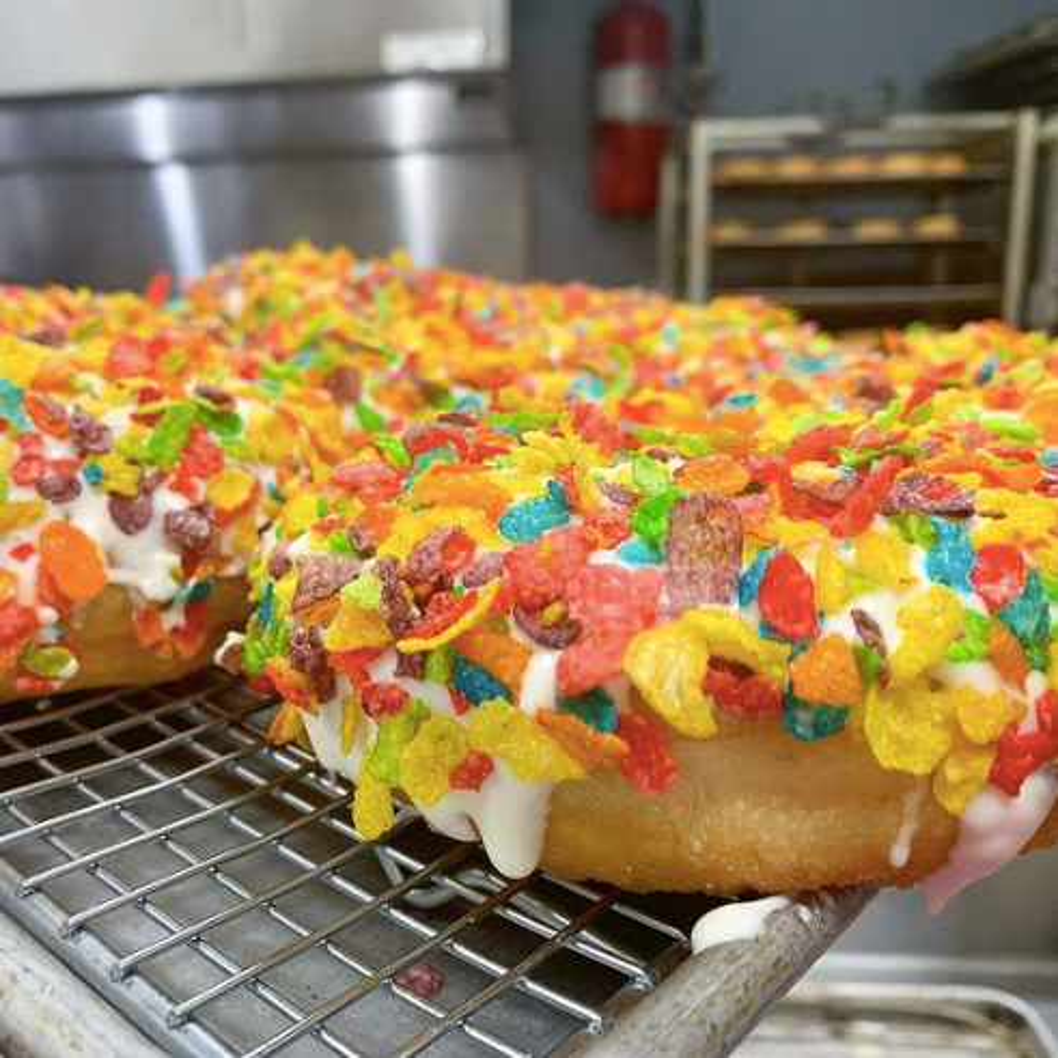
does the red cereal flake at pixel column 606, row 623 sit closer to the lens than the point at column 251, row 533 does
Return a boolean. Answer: true
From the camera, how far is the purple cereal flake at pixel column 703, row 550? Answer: The depth is 156 millimetres.
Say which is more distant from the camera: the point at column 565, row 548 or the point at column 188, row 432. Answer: The point at column 188, row 432 is more distant.
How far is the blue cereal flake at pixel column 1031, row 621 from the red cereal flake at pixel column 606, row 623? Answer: Estimated: 36 millimetres.
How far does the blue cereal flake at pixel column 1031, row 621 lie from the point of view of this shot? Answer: The blue cereal flake at pixel column 1031, row 621 sits about 155 millimetres away.
